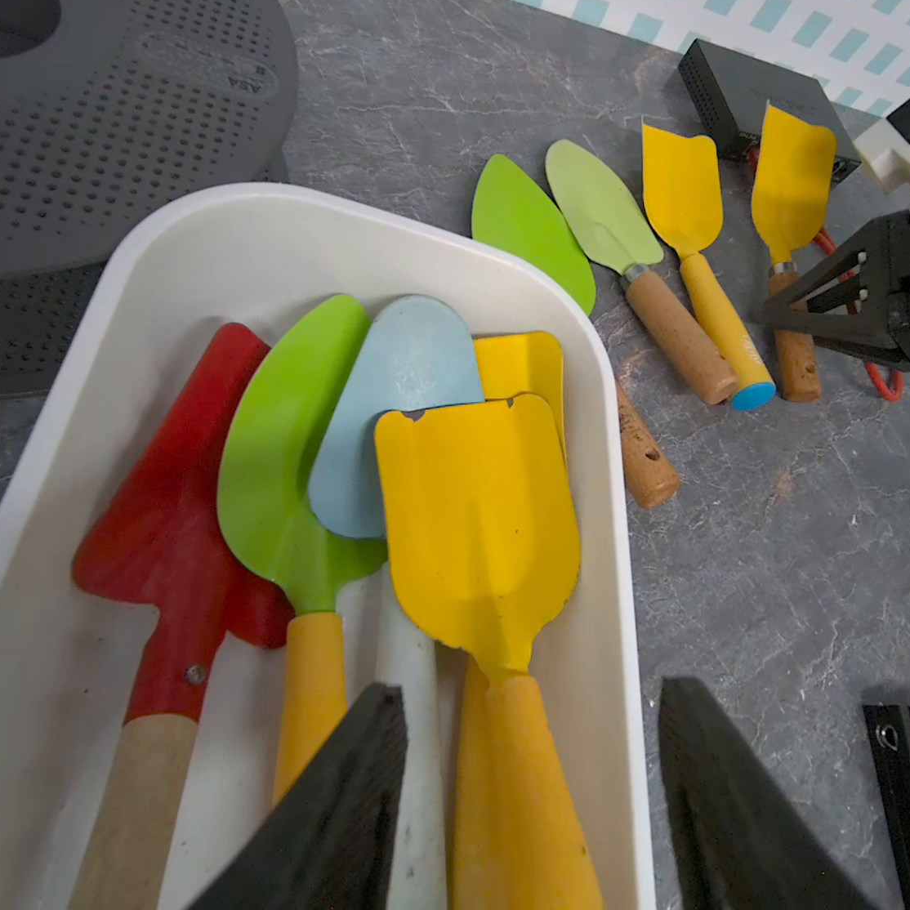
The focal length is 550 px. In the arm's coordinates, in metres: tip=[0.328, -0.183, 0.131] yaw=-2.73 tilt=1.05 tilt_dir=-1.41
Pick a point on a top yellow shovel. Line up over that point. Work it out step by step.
Top yellow shovel: pixel (479, 515)
Going straight down, the gripper lands at: (390, 729)
Gap right in the image ≈ 0.016 m
Gap up in the image ≈ 0.062 m
Image right, in the arm's axes = (cos(yaw), sin(yaw)) = (cos(-2.73), sin(-2.73)) = (-0.916, -0.400)
Image up, in the arm's axes = (-sin(yaw), cos(yaw)) = (0.400, -0.916)
Move = gap right × image right + gap up × image up = 0.016 × (-0.916, -0.400) + 0.062 × (0.400, -0.916) = (0.010, -0.063) m
Goal = tip + move = (0.328, -0.183) + (0.010, -0.063) = (0.338, -0.246) m
Distance to move = √(0.010² + (-0.063)²) = 0.064 m
Already lined up (within 0.02 m)? 0.064 ≥ 0.02, so no
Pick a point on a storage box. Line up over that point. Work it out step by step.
Storage box: pixel (327, 219)
Going straight down, the gripper lands at: (390, 729)
Gap right in the image ≈ -0.053 m
Gap up in the image ≈ 0.142 m
Image right, in the arm's axes = (cos(yaw), sin(yaw)) = (cos(-2.73), sin(-2.73)) = (-0.916, -0.400)
Image up, in the arm's axes = (-sin(yaw), cos(yaw)) = (0.400, -0.916)
Move = gap right × image right + gap up × image up = -0.053 × (-0.916, -0.400) + 0.142 × (0.400, -0.916) = (0.105, -0.109) m
Goal = tip + move = (0.328, -0.183) + (0.105, -0.109) = (0.433, -0.292) m
Distance to move = √(0.105² + (-0.109)²) = 0.151 m
Already lined up (within 0.02 m)? 0.151 ≥ 0.02, so no
